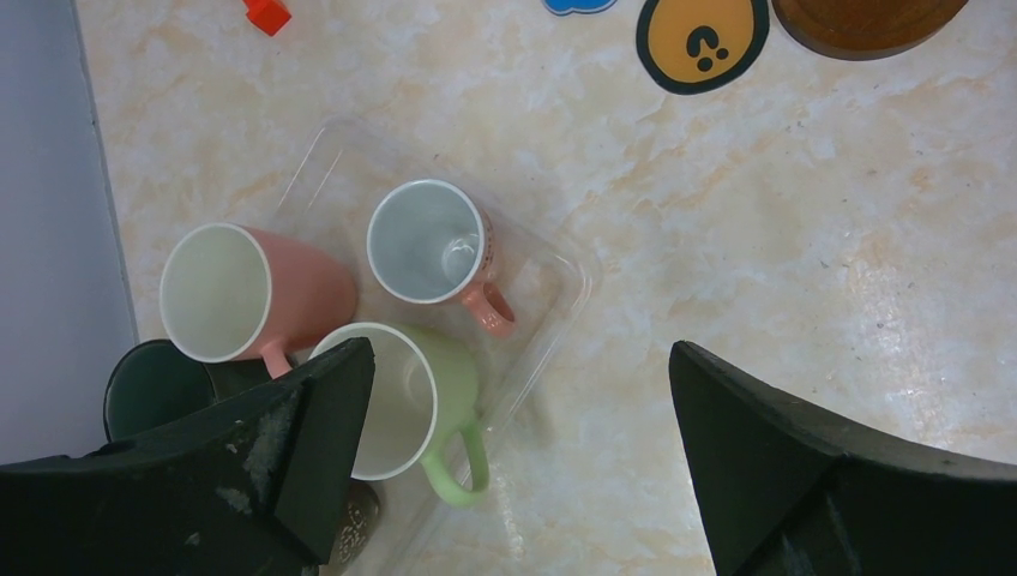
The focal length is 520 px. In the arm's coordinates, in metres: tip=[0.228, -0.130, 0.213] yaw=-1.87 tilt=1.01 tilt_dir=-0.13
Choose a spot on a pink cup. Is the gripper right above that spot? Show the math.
Pink cup: at (245, 317)
Where the gripper would land: (595, 352)
Offset right in the image ≈ -0.234 m
Offset up in the image ≈ 0.023 m
Image right, in the arm's axes = (cos(yaw), sin(yaw)) = (cos(-1.87), sin(-1.87)) = (-0.295, -0.956)
Image up, in the arm's axes = (-sin(yaw), cos(yaw)) = (0.956, -0.295)
Move = offset right × image right + offset up × image up = -0.234 × (-0.295, -0.956) + 0.023 × (0.956, -0.295) = (0.091, 0.217) m
Target = tip + move = (0.228, -0.130) + (0.091, 0.217) = (0.319, 0.087) m
Distance to move = √(0.091² + 0.217²) = 0.235 m
Lined up (within 0.02 m)? 0.235 ≥ 0.02, so no
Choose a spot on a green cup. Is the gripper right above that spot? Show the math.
Green cup: at (411, 395)
Where the gripper would land: (595, 352)
Offset right in the image ≈ -0.128 m
Offset up in the image ≈ -0.031 m
Image right, in the arm's axes = (cos(yaw), sin(yaw)) = (cos(-1.87), sin(-1.87)) = (-0.295, -0.956)
Image up, in the arm's axes = (-sin(yaw), cos(yaw)) = (0.956, -0.295)
Move = offset right × image right + offset up × image up = -0.128 × (-0.295, -0.956) + (-0.031) × (0.956, -0.295) = (0.008, 0.132) m
Target = tip + move = (0.228, -0.130) + (0.008, 0.132) = (0.236, 0.002) m
Distance to move = √(0.008² + 0.132²) = 0.132 m
Lined up (within 0.02 m)? 0.132 ≥ 0.02, so no
